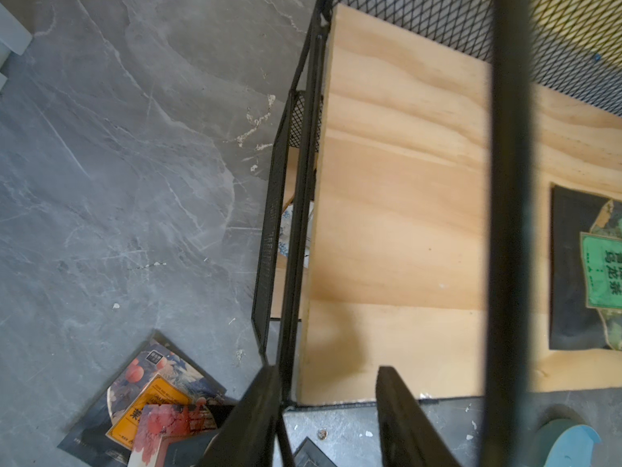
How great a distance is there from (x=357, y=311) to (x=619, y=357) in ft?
0.501

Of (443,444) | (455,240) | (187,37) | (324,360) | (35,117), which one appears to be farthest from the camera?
(187,37)

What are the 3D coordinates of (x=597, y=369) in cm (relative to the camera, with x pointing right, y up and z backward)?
(14.8, -6.6, -13.3)

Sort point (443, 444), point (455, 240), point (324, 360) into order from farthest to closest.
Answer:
point (455, 240), point (324, 360), point (443, 444)

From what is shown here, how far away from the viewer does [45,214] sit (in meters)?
0.222

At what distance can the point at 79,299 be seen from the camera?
0.740 feet

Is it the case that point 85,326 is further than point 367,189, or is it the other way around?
point 85,326

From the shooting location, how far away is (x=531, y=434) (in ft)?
1.108

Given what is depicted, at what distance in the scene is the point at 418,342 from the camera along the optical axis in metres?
0.112

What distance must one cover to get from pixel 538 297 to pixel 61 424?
336 millimetres

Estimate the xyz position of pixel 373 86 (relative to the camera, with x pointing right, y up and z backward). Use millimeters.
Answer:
(29, 62, -119)

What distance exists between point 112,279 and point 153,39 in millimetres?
201

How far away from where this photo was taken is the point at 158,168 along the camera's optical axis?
0.800 ft

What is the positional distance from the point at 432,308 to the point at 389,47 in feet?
0.370

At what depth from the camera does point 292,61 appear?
281 mm

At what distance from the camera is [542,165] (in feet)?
0.467

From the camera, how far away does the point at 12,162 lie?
218 mm

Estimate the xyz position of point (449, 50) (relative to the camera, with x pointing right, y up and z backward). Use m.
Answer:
(0.070, 0.087, -0.132)

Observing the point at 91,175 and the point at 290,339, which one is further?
the point at 91,175

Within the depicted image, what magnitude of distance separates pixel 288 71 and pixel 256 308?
0.224m

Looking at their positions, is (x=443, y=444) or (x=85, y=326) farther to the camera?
(x=85, y=326)

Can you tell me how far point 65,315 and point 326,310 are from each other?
0.767 ft

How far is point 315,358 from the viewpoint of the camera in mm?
101
